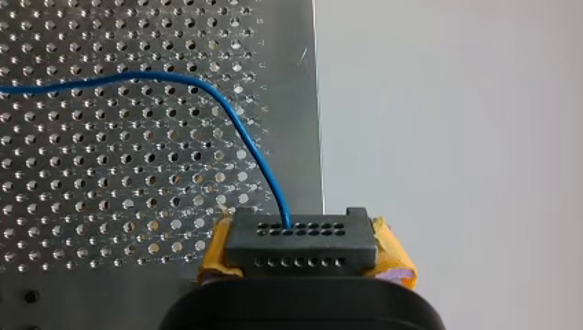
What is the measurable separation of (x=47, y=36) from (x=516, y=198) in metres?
0.456

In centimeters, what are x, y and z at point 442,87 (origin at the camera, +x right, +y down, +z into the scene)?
(14.2, -8.5, 39.7)

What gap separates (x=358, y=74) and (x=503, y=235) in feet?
0.687

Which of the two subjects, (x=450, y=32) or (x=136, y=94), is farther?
(x=450, y=32)

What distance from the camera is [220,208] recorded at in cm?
37.1

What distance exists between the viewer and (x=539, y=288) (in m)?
0.408

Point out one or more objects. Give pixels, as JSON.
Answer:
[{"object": "black connector", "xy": [300, 242]}, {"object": "thin blue cable", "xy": [234, 116]}]

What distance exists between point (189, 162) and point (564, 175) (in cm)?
36.0

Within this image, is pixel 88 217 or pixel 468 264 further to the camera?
pixel 468 264

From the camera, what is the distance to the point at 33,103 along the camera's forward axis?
1.184 feet

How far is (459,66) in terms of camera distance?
0.398 m

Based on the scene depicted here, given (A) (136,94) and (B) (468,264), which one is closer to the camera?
(A) (136,94)

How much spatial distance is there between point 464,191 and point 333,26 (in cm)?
20.0

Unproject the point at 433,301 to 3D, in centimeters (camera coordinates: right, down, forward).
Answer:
(13.5, 12.0, 40.0)

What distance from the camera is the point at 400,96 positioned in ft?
1.290

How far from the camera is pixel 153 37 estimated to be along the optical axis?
1.216 ft

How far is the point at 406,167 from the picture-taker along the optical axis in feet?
1.292

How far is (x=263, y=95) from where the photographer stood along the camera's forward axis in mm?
377
